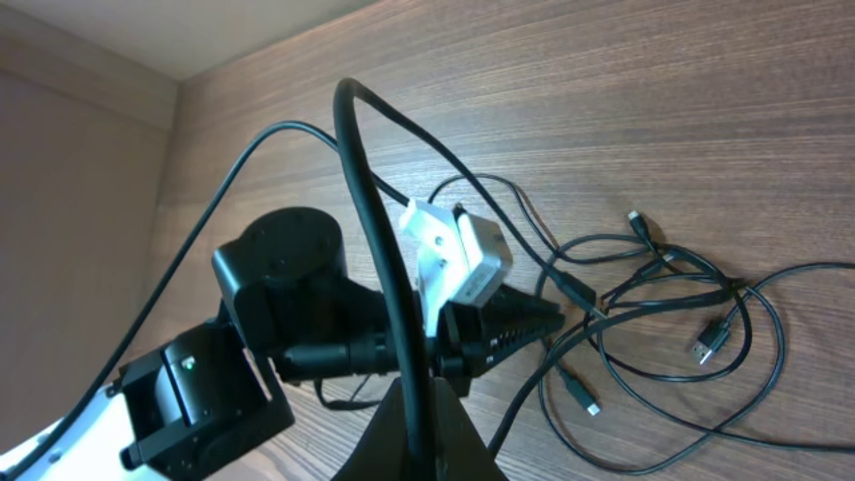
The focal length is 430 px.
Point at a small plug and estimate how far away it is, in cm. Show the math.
Location: (714, 336)
Endpoints: (694, 356), (726, 325)
Size in pixels = sqrt((726 - 694)^2 + (356 - 325)^2) = 45 px
Real size: about 3.0 cm
Distance = focal length * real size / size in pixels = 430 * 3.0 / 45 = 28.7 cm
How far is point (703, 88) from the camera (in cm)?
33.2
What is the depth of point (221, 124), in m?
0.801
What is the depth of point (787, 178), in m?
0.293
